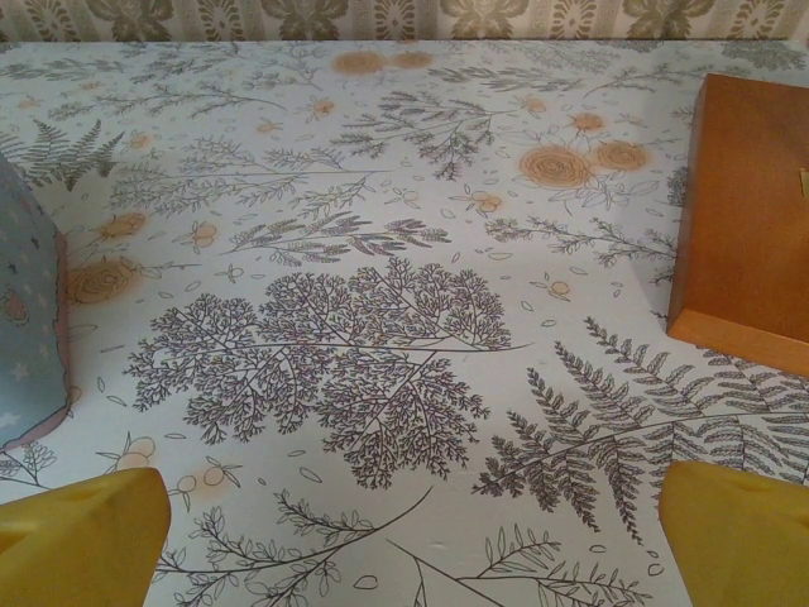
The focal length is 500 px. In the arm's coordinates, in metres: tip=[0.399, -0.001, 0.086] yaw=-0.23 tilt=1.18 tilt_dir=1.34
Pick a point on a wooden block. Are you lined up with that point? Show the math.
Wooden block: pixel (746, 215)
Where the gripper would land if it went straight down: (418, 584)
Error right in the image ~ 0.156 m
Error up in the image ~ 0.142 m
Image right, in the arm's axes = (cos(yaw), sin(yaw)) = (cos(-0.23), sin(-0.23)) = (0.974, -0.228)
Image up, in the arm's axes = (-sin(yaw), cos(yaw)) = (0.228, 0.974)
Move = error right * image right + error up * image up = 0.156 * (0.974, -0.228) + 0.142 * (0.228, 0.974) = (0.184, 0.103) m
New position = tip + move = (0.399, -0.001) + (0.184, 0.103) = (0.583, 0.102) m
Distance to move = sqrt(0.184**2 + 0.103**2) = 0.211 m
Lined up (within 0.02 m)? 0.211 >= 0.02, so no
